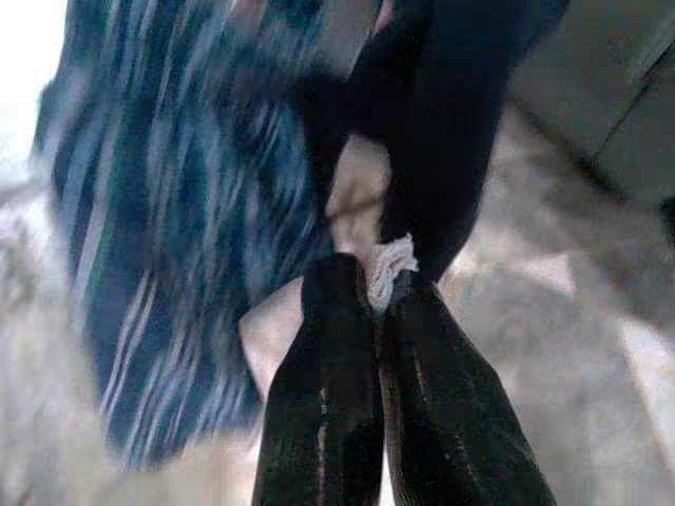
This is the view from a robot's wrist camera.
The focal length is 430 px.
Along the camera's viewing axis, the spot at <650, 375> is 77.1 cm out.
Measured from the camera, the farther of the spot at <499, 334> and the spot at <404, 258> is the spot at <499, 334>.
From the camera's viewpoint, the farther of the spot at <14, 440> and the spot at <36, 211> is the spot at <36, 211>.
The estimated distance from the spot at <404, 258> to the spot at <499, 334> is 78.9 cm.
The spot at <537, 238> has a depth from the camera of 92.5 cm.
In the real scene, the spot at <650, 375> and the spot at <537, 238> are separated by 32.6 cm, point to point.
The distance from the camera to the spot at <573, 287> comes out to 86.2 cm.
